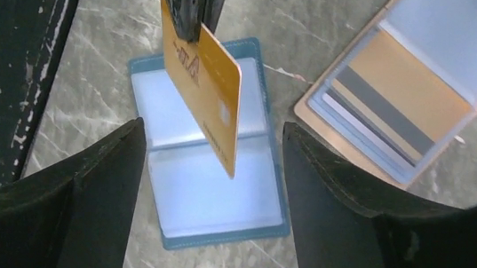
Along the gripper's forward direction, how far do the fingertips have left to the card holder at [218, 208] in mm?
36
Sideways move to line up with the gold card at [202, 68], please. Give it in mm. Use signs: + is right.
-4
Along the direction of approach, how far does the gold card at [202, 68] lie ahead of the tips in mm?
20
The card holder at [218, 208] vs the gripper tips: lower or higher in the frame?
lower
